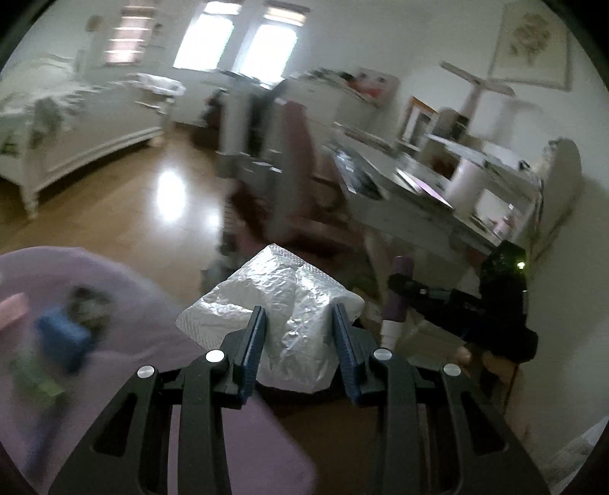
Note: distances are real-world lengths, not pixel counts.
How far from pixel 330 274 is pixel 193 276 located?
68.1cm

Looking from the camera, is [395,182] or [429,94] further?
[429,94]

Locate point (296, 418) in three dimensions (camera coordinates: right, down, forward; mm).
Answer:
(-10, 546, 647)

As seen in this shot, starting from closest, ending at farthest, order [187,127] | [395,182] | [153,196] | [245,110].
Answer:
[395,182]
[245,110]
[153,196]
[187,127]

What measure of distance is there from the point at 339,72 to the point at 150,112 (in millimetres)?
1974

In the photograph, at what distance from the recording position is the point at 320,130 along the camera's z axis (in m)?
1.980

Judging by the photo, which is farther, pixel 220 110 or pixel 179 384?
pixel 220 110

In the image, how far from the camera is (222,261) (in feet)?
2.921

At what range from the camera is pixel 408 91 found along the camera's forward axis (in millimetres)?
1661

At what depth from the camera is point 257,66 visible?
2422mm

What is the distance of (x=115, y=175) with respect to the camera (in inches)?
52.29

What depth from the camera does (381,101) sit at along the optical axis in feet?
6.444

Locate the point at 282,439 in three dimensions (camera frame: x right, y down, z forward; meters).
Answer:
(-0.015, 0.170, 0.166)

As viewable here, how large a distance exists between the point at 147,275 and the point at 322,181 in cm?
86.8

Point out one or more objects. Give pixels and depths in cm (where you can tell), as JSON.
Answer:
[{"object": "pink roll", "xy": [13, 308]}, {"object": "blue packet", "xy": [63, 335]}, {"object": "white bed", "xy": [76, 129]}, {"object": "bottle", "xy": [395, 308], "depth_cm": 22.4}, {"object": "cluttered white desk", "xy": [437, 194]}, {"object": "dark red chair", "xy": [300, 167], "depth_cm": 48.2}]

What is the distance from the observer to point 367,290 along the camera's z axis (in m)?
1.355

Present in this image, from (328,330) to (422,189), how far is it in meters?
0.304

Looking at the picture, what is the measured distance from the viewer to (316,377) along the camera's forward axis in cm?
10.5
